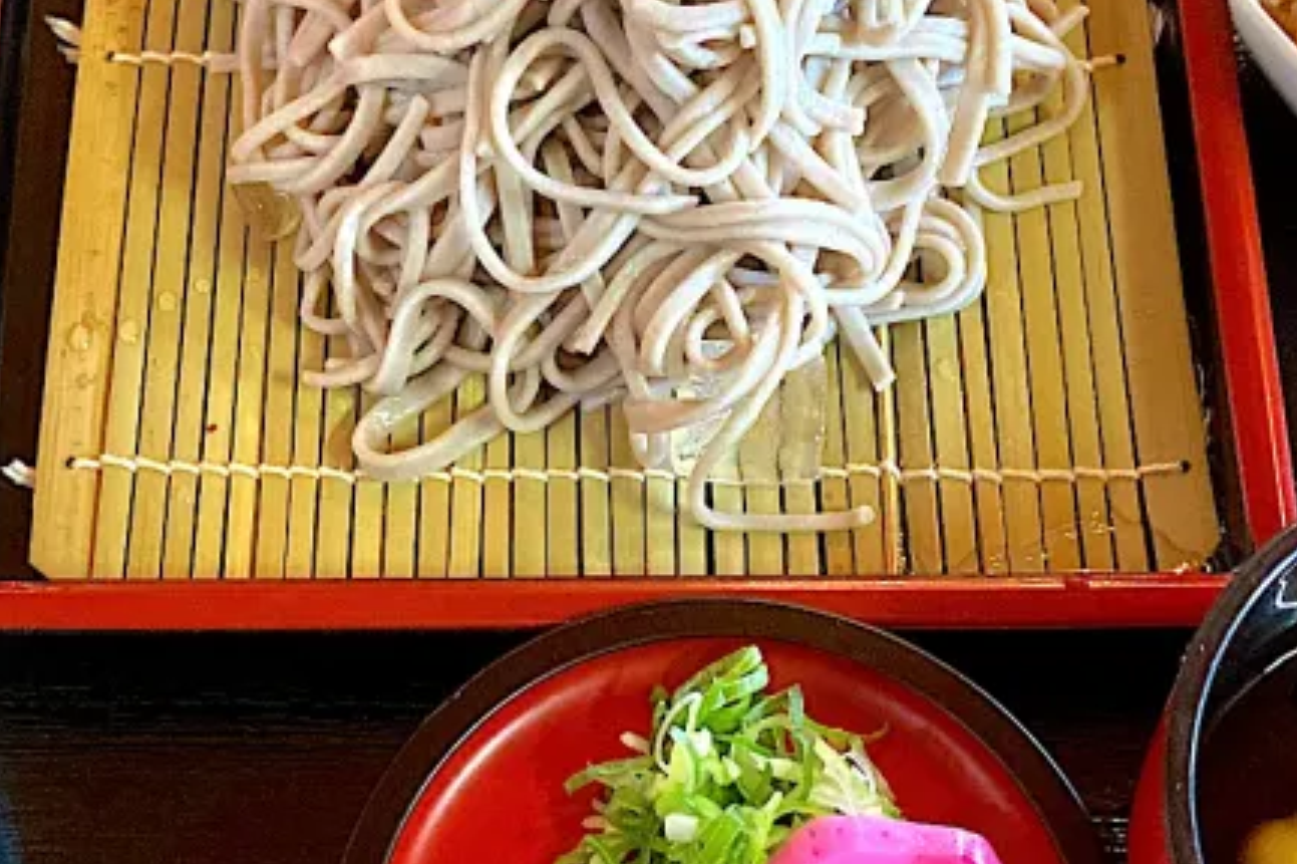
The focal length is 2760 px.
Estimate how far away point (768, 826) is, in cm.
40.5
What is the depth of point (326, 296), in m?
0.486
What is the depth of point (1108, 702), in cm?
44.0
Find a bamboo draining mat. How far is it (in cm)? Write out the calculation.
Pixel: (573, 498)
Edges: (67, 173), (1169, 218)
Size in pixels = √((1169 − 67)² + (218 − 173)²) = 1103 px
Physical size ≈ 19.2 cm
Distance = focal length × physical size ÷ size in pixels = 2760 × 19.2 ÷ 1103 = 48.0 cm
